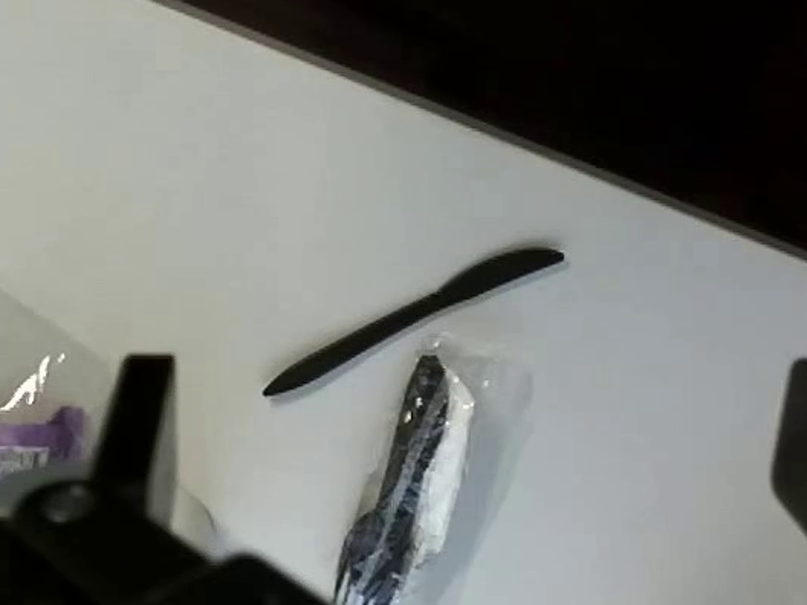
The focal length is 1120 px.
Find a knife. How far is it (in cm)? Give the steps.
Pixel: (521, 260)
Edges: (268, 383), (549, 248)
Span in the image = sqrt((549 - 268)**2 + (383 - 248)**2) = 312 px
Physical span ~ 15.4 cm
Distance from the camera = focal length * physical span / span in the image = 1120 * 15.4 / 312 = 55.3 cm
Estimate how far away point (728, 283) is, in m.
0.571
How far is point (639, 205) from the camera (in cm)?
54.9
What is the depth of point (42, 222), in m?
0.524
